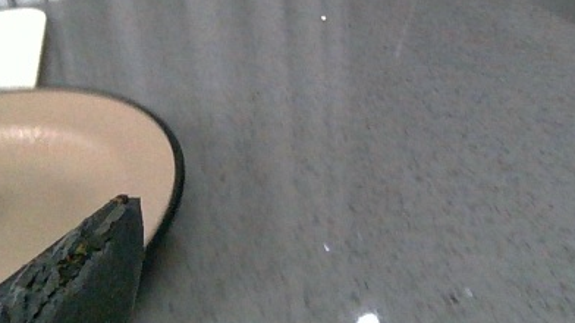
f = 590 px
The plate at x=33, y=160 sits 29 centimeters from the gripper's fingertips.
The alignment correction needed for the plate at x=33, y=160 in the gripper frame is 17 centimeters to the left and 13 centimeters down.
